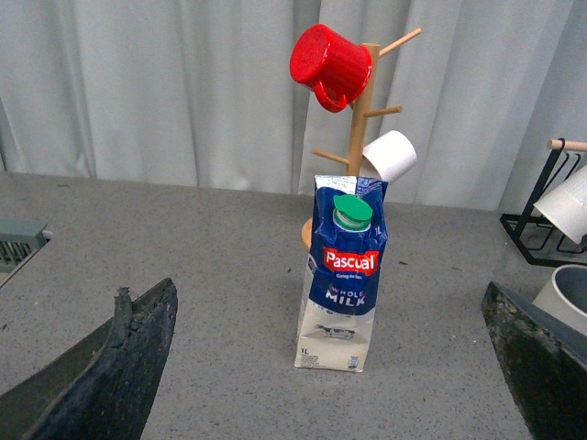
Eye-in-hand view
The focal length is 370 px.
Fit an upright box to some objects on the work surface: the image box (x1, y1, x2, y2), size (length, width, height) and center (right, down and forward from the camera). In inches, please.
1. blue milk carton: [295, 176, 388, 372], [2.8, 2.8, 7.9], [1.8, 2.7, 13.9] in

